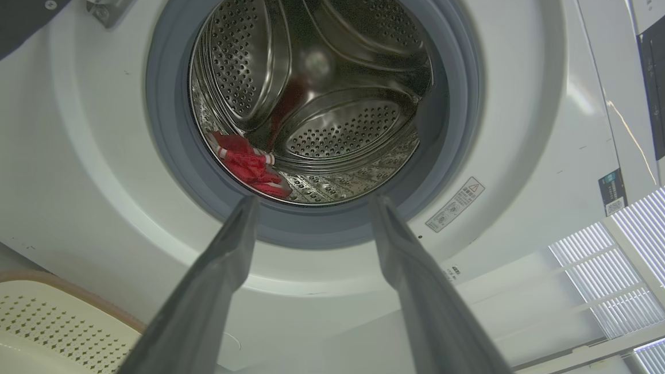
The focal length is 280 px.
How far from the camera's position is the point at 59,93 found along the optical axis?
256 millimetres

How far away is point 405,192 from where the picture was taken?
361mm

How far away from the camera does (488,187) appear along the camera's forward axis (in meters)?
0.34

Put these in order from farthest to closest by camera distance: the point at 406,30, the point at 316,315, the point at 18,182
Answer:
the point at 406,30
the point at 316,315
the point at 18,182

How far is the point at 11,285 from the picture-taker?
28.4 cm

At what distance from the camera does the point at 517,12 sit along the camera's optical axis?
0.24 meters

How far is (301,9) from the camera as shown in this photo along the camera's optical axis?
563 mm

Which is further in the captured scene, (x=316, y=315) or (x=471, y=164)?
(x=316, y=315)

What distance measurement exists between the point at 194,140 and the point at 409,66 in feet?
1.61

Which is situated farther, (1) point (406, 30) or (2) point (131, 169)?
(1) point (406, 30)

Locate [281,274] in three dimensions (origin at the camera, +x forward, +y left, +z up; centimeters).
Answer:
(42.3, 7.8, -13.3)

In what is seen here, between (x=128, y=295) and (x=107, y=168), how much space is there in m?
0.23

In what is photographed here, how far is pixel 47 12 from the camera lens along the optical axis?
186 millimetres

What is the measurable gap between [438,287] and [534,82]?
289mm

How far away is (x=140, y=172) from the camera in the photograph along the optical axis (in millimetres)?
327

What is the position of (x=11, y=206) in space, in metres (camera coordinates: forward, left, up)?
(0.329, 0.416, -0.025)

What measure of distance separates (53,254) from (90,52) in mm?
310

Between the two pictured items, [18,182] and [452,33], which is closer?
[452,33]

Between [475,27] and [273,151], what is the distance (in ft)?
1.87

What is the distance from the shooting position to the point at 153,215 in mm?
358

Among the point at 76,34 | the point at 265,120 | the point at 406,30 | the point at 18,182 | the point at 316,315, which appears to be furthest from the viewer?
the point at 265,120

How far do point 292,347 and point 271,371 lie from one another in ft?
0.81

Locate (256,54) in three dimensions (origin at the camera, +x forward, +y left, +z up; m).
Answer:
(0.618, 0.168, 0.293)
